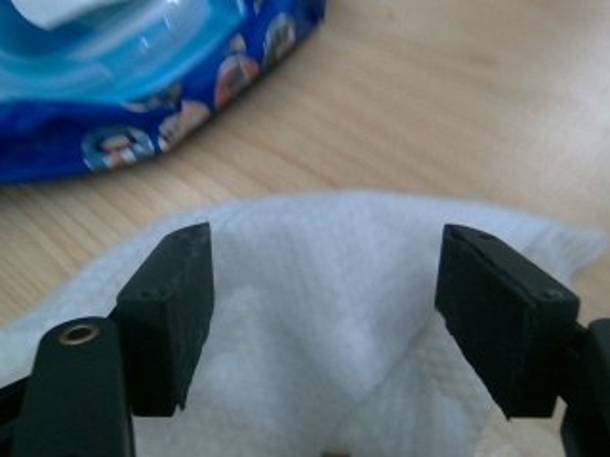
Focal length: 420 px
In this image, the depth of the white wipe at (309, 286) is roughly 100 millimeters.
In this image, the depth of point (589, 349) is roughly 62 millimeters.
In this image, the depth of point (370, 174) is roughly 146 millimeters.
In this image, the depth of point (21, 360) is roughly 93 millimeters.
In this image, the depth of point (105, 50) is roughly 146 millimeters.
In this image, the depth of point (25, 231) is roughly 128 millimeters.
